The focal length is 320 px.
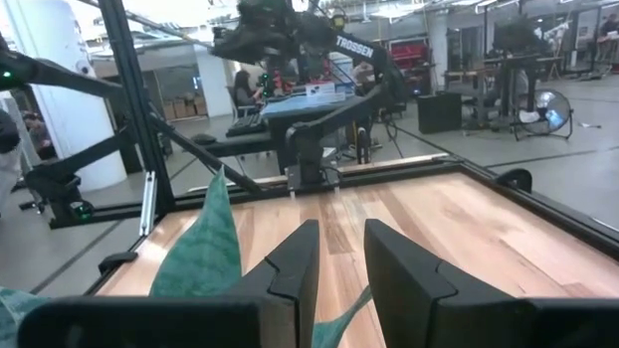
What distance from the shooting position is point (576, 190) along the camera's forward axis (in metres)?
2.498

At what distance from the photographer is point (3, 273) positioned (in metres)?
2.402

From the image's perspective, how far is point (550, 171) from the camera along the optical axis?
292.7 cm

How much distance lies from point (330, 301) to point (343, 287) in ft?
0.101

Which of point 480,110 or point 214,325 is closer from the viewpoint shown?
point 214,325

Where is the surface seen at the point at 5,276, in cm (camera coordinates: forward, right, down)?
(234.7, -222.2, 75.2)

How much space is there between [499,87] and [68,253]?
16.918ft

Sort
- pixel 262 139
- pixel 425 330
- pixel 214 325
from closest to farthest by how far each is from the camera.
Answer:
1. pixel 214 325
2. pixel 425 330
3. pixel 262 139

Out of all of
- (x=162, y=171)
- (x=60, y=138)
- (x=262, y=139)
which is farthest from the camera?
(x=60, y=138)

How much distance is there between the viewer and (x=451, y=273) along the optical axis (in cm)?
6.8

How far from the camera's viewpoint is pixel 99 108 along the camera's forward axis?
12.329 feet

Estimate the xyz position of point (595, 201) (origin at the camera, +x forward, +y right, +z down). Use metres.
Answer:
(2.308, 2.082, 0.199)

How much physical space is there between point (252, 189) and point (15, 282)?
8.281 feet

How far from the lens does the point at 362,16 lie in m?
4.558

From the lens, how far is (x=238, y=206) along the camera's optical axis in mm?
767

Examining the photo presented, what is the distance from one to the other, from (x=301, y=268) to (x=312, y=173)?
720mm

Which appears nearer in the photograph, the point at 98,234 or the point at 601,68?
the point at 98,234

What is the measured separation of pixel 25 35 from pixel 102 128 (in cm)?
114.2

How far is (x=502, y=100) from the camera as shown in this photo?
4.248 meters

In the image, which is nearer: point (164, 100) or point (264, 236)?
point (264, 236)

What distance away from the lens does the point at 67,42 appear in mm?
3545

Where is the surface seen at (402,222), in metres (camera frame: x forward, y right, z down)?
(0.584, 0.169, 0.088)

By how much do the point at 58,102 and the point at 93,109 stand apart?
0.341 metres
